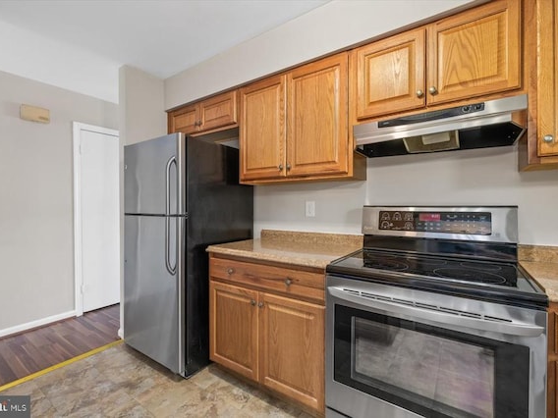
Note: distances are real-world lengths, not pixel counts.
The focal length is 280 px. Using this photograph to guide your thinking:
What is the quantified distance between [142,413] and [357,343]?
131cm

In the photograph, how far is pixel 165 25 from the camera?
1985 mm

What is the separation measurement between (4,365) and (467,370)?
3037mm

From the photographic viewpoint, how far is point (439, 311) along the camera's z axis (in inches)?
44.7

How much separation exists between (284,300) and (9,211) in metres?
2.78

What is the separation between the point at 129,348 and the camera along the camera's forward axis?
2.37 meters

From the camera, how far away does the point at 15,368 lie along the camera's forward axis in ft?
6.83

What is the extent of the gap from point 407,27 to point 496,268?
1.33 meters

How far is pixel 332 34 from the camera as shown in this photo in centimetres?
176

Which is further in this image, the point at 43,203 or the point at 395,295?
the point at 43,203

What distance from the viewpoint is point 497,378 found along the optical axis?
1061 millimetres

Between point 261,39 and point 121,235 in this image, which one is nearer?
point 261,39

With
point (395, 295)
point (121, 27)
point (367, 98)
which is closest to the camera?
point (395, 295)

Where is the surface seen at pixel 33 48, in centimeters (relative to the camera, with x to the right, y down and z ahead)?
(-193, -126, 221)

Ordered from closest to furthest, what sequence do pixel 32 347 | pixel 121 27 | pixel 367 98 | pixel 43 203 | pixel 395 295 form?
pixel 395 295 → pixel 367 98 → pixel 121 27 → pixel 32 347 → pixel 43 203

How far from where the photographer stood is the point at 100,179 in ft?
10.6

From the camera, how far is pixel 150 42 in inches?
86.1

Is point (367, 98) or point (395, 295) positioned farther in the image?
point (367, 98)

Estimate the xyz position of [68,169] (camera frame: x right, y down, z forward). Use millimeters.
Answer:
(-2245, -423, 2993)

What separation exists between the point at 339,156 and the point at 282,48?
2.94 feet

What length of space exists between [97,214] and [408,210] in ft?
10.6

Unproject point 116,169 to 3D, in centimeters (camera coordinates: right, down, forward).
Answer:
(-195, -48, 338)

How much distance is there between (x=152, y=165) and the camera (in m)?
2.06
